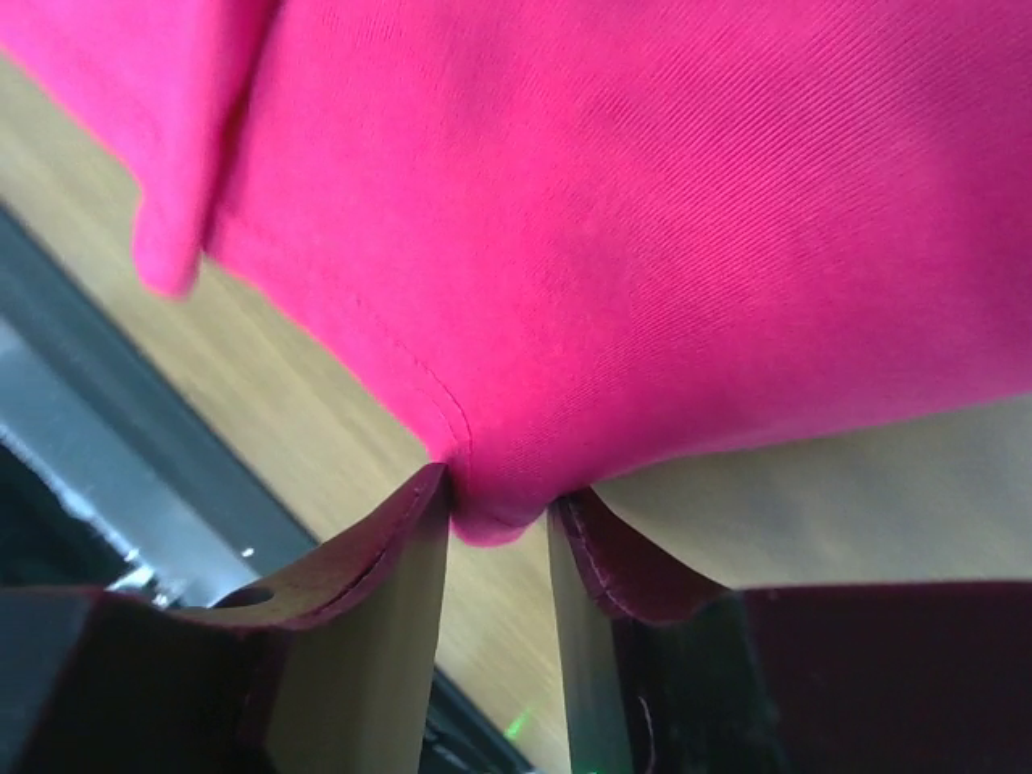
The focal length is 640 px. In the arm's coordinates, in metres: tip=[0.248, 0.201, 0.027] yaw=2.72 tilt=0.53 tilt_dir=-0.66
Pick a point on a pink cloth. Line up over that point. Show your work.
Pink cloth: at (607, 237)
Going straight down, the gripper lands at: (496, 474)
Gap right in the image ≈ 0.021 m
Gap up in the image ≈ 0.066 m
Image right, in the arm's axes = (cos(yaw), sin(yaw)) = (cos(2.72), sin(2.72)) = (-0.912, 0.409)
Image up, in the arm's axes = (-sin(yaw), cos(yaw)) = (-0.409, -0.912)
Move = gap right · image right + gap up · image up = 0.021 · (-0.912, 0.409) + 0.066 · (-0.409, -0.912) = (-0.046, -0.052) m
New position = tip + move = (0.248, 0.201) + (-0.046, -0.052) = (0.202, 0.149) m
Length of the move = √((-0.046)² + (-0.052)²) = 0.069 m
Lined up before moving (within 0.02 m)? 0.069 ≥ 0.02, so no
